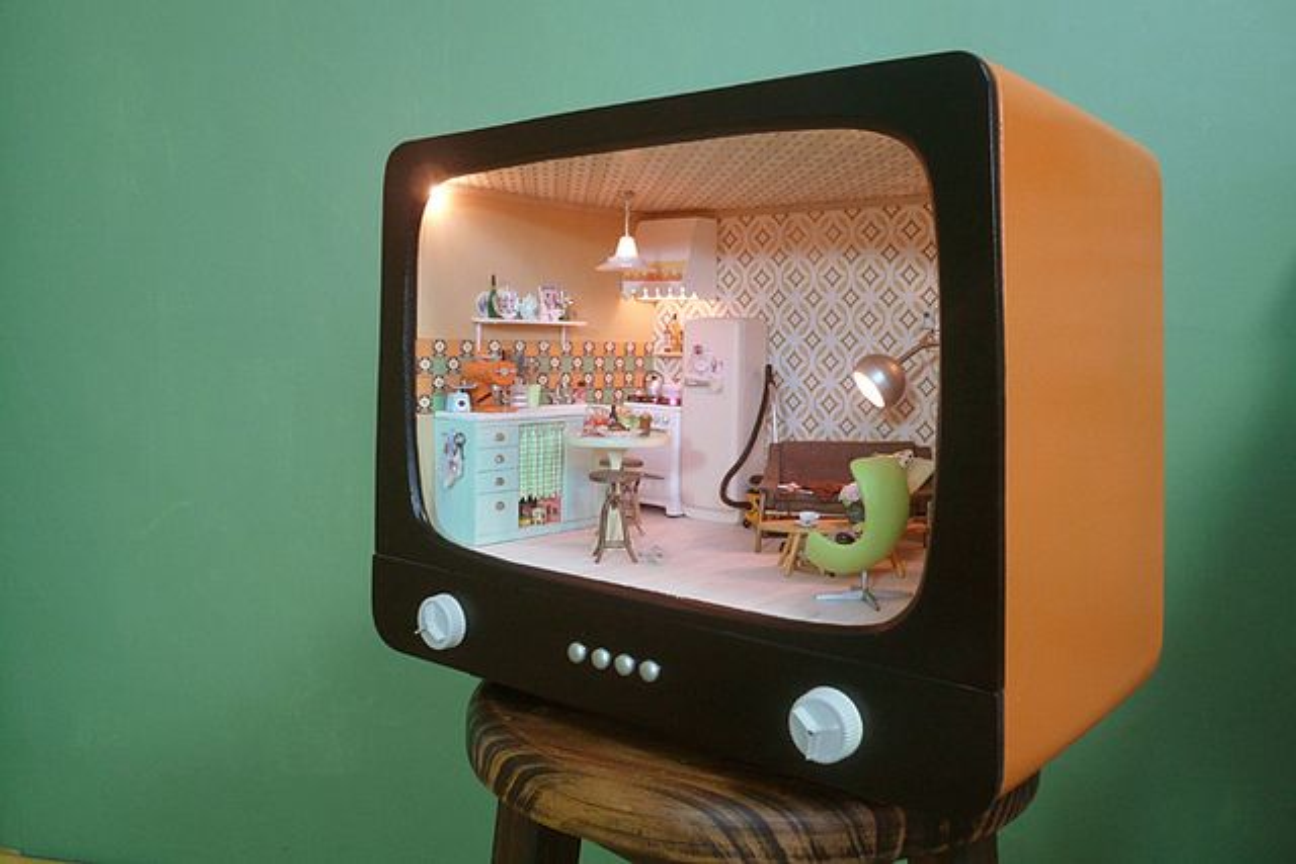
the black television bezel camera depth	33 inches
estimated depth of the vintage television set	29 inches
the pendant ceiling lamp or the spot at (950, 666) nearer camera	the spot at (950, 666)
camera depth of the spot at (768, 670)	32 inches
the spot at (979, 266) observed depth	29 inches
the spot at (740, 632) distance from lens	32 inches
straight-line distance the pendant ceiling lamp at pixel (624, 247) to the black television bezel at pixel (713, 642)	12 inches
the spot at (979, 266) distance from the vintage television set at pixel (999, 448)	3 inches
